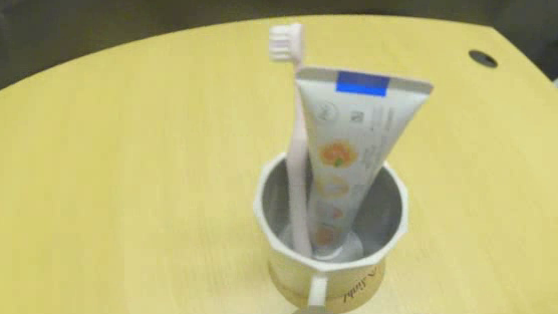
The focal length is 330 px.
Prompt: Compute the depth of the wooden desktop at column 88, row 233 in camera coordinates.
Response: 269 millimeters.

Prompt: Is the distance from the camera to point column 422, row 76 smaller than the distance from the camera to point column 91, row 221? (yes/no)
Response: No.

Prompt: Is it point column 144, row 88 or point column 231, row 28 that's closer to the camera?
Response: Point column 144, row 88.

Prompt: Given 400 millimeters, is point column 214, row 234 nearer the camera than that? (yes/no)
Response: Yes.

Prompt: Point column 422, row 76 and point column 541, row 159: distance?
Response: 198 millimeters.

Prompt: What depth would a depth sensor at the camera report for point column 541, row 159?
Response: 305 millimeters.

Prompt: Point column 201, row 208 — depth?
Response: 283 millimeters.

